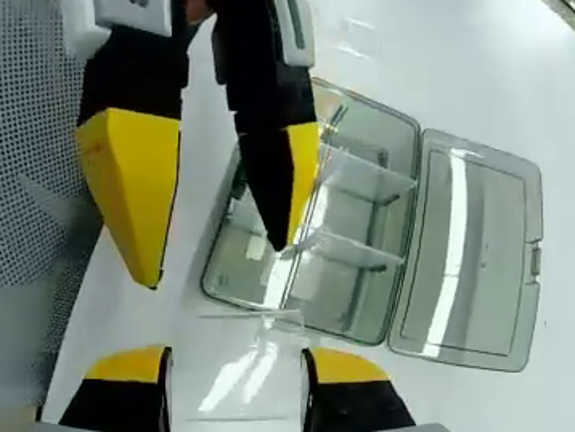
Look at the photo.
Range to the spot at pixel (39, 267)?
19.0 cm
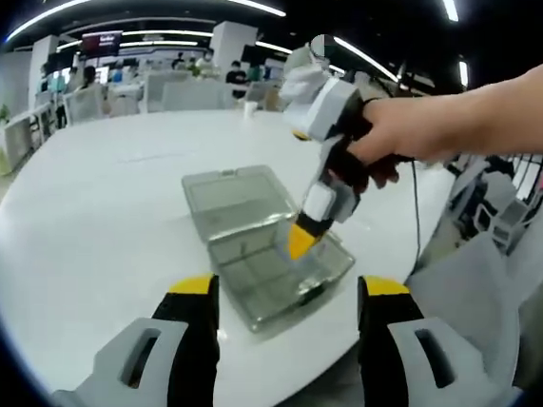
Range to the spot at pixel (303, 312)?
22.7 cm
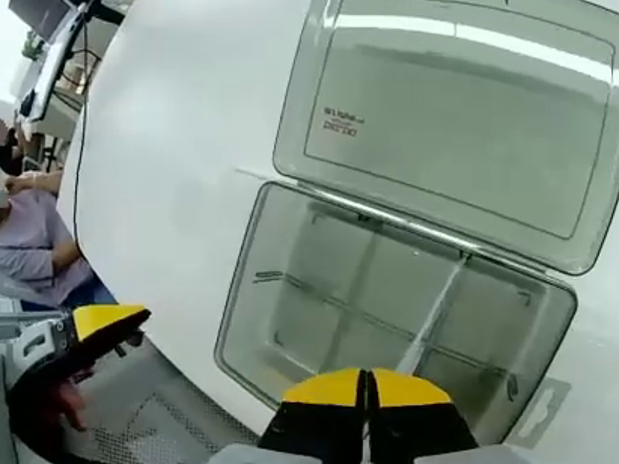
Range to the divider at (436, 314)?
16.1 cm
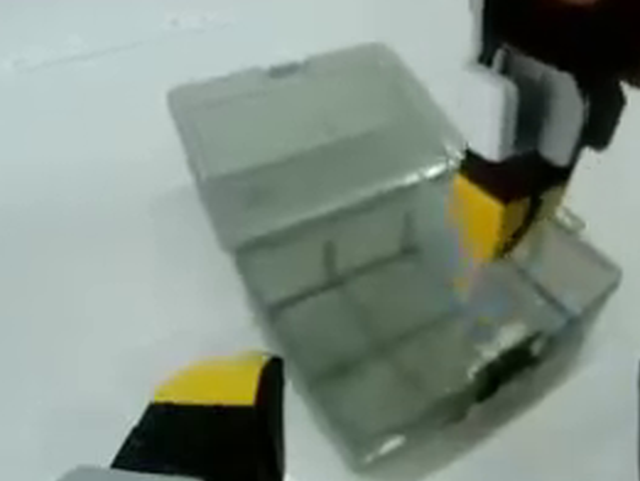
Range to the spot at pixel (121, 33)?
54.9 cm
